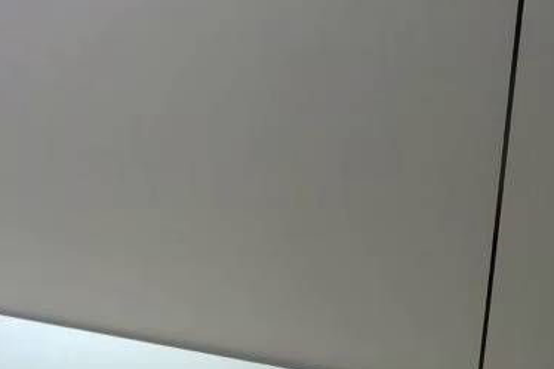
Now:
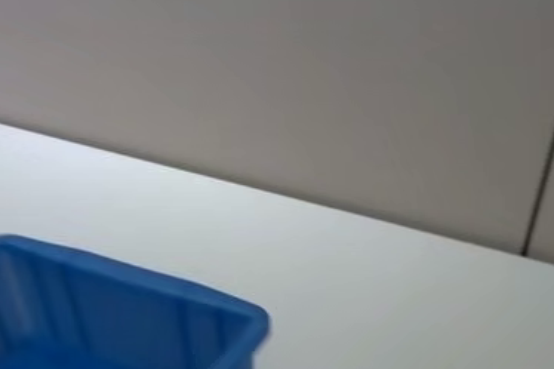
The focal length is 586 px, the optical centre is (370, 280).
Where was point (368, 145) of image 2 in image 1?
[335, 318]
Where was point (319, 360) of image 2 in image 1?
out of view
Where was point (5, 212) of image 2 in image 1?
out of view
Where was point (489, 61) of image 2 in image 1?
[427, 246]
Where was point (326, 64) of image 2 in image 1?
[295, 255]
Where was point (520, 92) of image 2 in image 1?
[456, 268]
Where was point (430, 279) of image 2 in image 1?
out of view
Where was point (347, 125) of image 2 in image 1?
[316, 302]
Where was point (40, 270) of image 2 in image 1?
out of view
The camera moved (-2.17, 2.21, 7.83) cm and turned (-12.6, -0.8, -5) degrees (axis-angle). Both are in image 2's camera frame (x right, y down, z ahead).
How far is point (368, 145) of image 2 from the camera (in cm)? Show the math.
Same point in image 1: (335, 318)
Lens distortion: small
With the camera's turn undone = (335, 318) rotated by (12.6, 0.8, 5) degrees = (345, 186)
Parallax in y = 186 - 145 = 41 px
Pixels from centre = 186 - 280 = -94 px
Depth = (focal length * move down - pixels from centre * move ahead) / parallax = (586 * 2.21 - (-94) * 7.83) / 41 = (1295.06 - (-736.02)) / 41 = 2031.08 / 41 = 49.5 cm
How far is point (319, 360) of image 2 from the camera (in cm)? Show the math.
Same point in image 1: out of view, so can't triangulate
Depth by eye: about 37.9 cm
